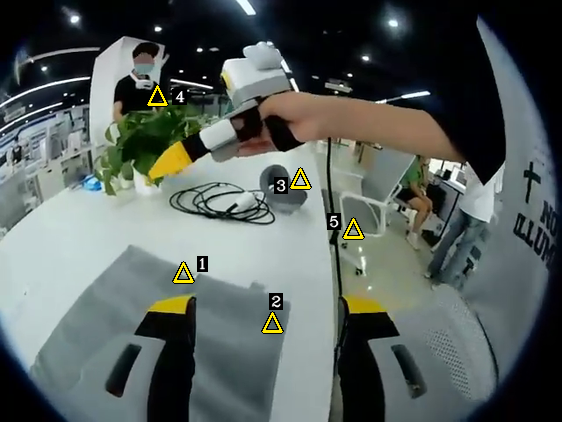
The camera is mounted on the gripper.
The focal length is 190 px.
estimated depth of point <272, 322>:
9.3 inches.
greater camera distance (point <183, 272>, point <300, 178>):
Point <300, 178>.
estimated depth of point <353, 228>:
42.3 inches.
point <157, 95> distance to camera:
43.4 inches.
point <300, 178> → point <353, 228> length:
19.8 inches.
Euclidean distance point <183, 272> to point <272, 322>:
6.8 inches.
